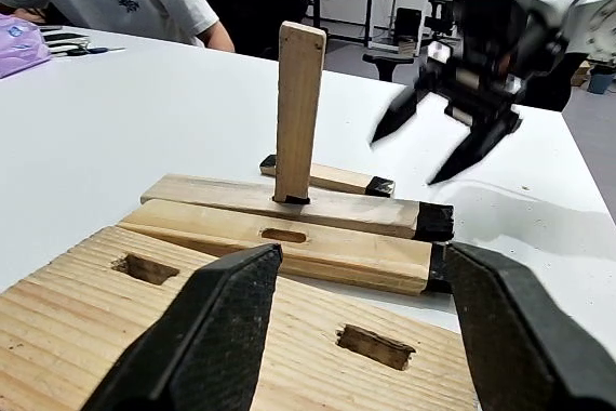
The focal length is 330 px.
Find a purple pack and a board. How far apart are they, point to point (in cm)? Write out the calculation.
Purple pack: at (23, 48), depth ≈ 48.8 cm
Board: at (361, 259), depth ≈ 21.9 cm
Offset in the image plane ≈ 59.0 cm
Depth offset = 48.8 − 21.9 = 26.9 cm
Total distance = √(offset in the image plane² + depth offset²) = √(59.0² + 26.9²) = 64.8 cm
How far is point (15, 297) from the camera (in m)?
0.166
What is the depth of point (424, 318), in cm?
20.7
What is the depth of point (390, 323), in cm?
18.1
